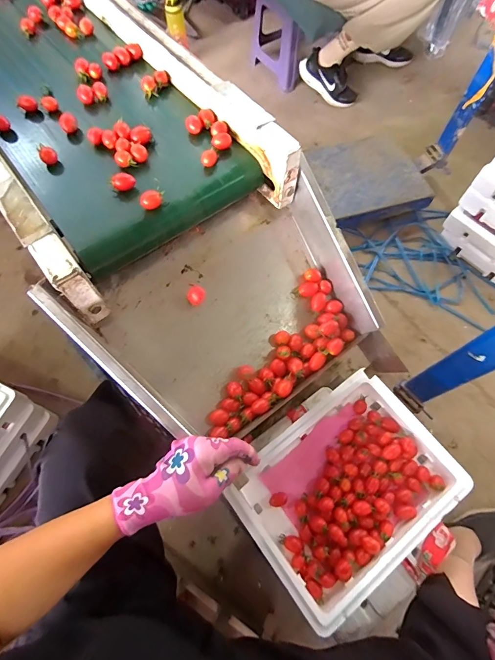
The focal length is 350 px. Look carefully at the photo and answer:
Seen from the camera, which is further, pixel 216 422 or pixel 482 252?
pixel 482 252

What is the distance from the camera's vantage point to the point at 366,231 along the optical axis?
107.1cm

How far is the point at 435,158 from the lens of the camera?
110.6 centimetres

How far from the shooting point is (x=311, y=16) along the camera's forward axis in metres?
1.152

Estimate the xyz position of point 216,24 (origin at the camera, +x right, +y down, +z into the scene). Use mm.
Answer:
(-133, -1333, 1516)

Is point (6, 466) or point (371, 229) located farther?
point (371, 229)

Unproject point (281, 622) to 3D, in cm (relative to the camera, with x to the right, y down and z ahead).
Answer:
(6.9, 59.6, 70.8)

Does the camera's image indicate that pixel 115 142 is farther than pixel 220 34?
No

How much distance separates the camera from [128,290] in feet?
1.715

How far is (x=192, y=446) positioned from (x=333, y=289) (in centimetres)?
35.0

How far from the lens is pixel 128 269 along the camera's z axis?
0.528 m

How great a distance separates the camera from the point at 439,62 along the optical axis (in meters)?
1.400

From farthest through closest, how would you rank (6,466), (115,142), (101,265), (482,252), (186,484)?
1. (482,252)
2. (6,466)
3. (115,142)
4. (101,265)
5. (186,484)

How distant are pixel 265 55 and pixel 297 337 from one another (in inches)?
53.98

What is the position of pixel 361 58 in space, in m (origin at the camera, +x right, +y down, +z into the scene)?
(0.462, -1.100, 1.406)

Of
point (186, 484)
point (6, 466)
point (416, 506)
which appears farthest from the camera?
point (6, 466)

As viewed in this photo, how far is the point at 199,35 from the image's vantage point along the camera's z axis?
146.7cm

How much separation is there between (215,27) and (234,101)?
139.3 centimetres

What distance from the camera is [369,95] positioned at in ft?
4.394

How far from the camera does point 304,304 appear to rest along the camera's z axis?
0.585 m

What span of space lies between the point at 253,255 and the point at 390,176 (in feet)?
2.435

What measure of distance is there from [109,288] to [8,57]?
1.706ft
